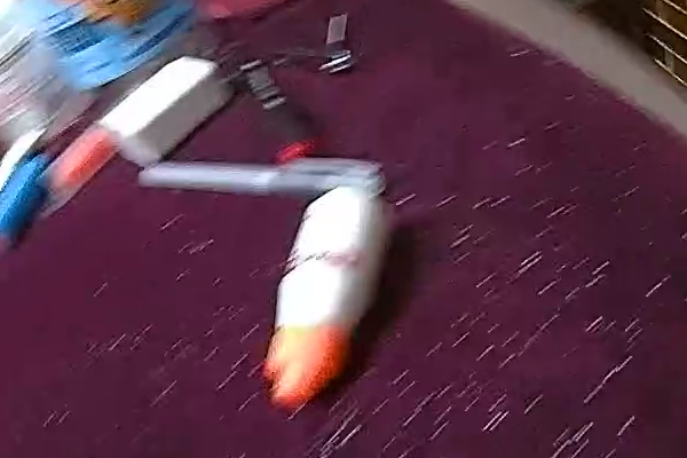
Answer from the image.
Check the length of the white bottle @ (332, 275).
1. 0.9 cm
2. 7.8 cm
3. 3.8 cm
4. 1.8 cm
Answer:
2
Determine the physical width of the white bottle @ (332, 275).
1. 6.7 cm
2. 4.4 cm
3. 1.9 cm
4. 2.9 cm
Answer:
4
